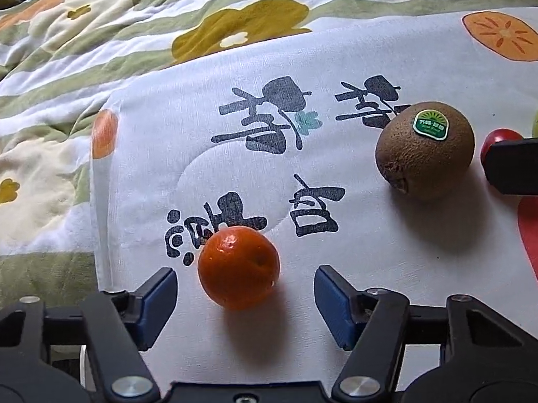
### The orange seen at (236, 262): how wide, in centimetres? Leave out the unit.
3.5

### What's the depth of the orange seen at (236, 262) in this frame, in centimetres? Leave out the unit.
15.4

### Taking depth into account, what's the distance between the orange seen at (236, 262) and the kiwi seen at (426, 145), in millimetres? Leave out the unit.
103

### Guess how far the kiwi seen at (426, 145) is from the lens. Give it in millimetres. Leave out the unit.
168

